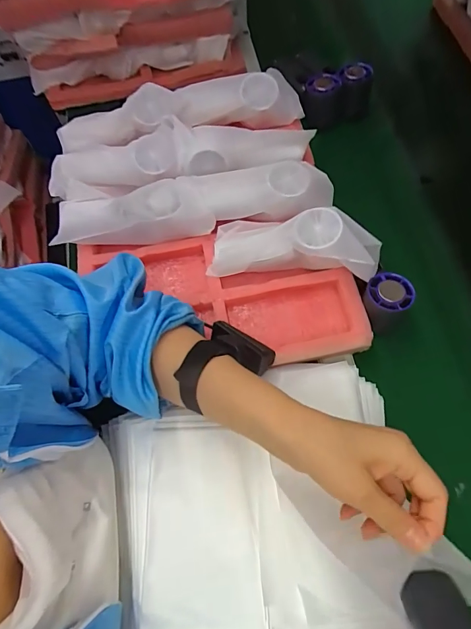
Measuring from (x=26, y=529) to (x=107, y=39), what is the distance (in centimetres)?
63.9

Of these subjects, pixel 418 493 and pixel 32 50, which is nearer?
pixel 418 493

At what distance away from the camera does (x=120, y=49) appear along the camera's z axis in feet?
1.883

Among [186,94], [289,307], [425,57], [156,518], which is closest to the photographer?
[156,518]

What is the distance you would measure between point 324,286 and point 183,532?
304mm

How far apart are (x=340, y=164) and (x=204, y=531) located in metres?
1.092

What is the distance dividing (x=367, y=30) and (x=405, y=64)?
1.302 ft

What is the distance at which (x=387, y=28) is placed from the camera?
1134mm

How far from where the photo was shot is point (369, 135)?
1027mm

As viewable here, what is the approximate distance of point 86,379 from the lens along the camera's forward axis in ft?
1.062

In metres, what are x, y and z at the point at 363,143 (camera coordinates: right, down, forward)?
(0.365, -0.489, 1.046)

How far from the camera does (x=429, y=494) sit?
260 millimetres

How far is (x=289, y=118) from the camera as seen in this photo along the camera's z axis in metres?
0.535

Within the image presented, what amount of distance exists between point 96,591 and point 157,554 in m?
0.076

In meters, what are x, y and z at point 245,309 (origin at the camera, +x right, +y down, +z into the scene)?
(0.012, -0.007, 0.455)

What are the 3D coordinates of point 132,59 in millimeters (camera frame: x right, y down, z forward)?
(-165, -410, 592)

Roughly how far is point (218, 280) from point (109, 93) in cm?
40.3

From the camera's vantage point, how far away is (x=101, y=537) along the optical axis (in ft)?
0.968

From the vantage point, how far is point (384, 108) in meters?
1.000

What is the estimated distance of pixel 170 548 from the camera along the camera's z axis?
34.3cm

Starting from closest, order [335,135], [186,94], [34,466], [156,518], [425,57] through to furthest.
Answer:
1. [34,466]
2. [156,518]
3. [186,94]
4. [425,57]
5. [335,135]

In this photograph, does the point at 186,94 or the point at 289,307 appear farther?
the point at 186,94
